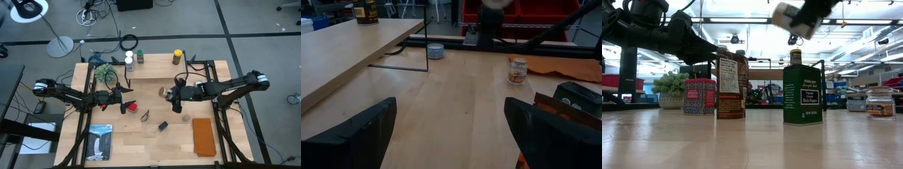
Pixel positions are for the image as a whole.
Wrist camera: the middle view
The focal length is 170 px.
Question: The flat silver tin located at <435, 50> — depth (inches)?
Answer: ~22.8 inches

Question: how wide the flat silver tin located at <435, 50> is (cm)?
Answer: ~5.6 centimeters

